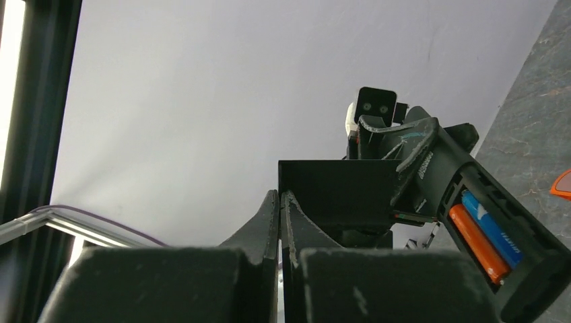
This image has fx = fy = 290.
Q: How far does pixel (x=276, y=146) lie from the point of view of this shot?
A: roughly 27.3 in
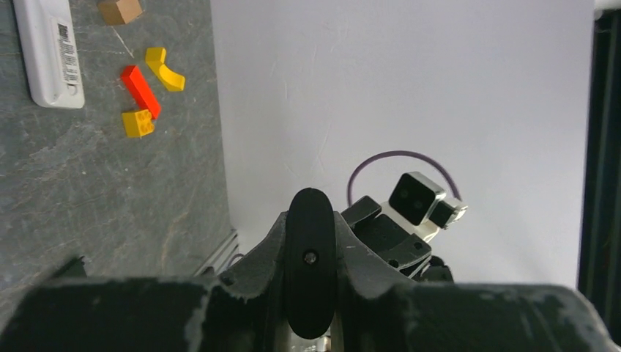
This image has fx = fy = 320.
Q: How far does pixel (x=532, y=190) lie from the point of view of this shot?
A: roughly 32.1 in
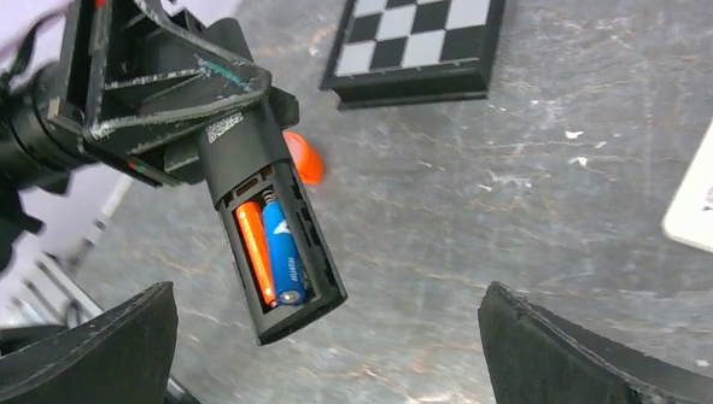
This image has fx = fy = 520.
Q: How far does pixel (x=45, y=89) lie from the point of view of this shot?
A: roughly 10.3 in
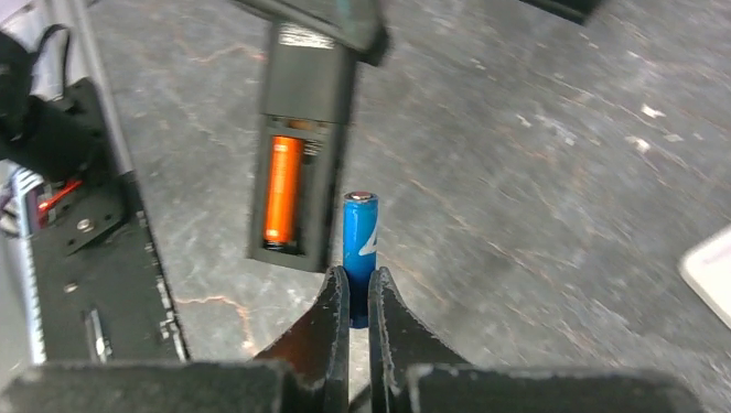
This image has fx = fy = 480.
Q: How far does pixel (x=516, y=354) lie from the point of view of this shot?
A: roughly 10.6 in
